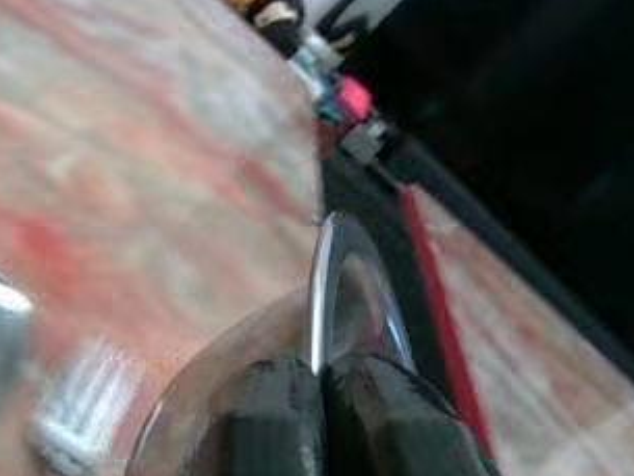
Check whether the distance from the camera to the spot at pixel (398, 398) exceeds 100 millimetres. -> No.
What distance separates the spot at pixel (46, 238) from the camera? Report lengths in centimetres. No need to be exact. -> Around 34 centimetres.
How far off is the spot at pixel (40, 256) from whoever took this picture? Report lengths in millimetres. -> Around 330 millimetres.
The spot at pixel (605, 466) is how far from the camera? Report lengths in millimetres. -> Around 735 millimetres.
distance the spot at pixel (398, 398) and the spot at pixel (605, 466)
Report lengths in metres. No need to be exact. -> Around 0.72 metres.
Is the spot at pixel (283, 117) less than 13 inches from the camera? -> No.
